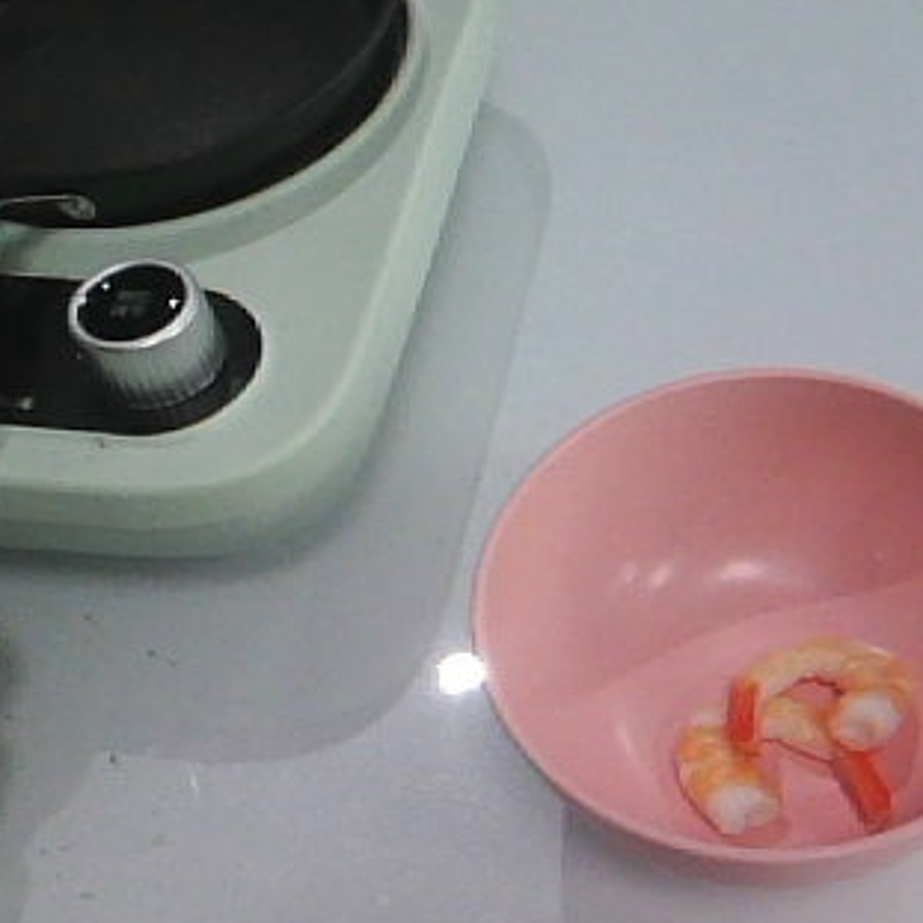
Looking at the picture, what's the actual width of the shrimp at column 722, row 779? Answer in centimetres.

1.9cm

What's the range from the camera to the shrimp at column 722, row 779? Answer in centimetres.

35.1cm

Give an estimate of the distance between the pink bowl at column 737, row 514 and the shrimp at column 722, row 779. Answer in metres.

0.070m

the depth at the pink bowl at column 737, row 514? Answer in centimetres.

37.4cm

